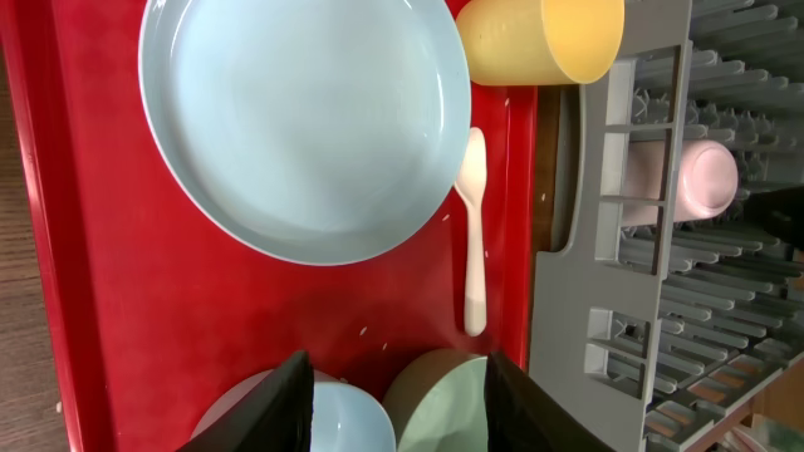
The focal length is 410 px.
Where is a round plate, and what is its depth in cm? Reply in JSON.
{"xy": [308, 98], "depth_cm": 22.8}
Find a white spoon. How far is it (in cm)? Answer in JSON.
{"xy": [470, 183], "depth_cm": 28.9}
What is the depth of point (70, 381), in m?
0.178
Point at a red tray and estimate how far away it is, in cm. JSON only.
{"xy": [182, 313], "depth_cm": 21.0}
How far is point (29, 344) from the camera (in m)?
0.180
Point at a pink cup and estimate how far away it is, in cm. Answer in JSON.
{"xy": [707, 171], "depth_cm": 28.5}
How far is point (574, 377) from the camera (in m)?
0.336
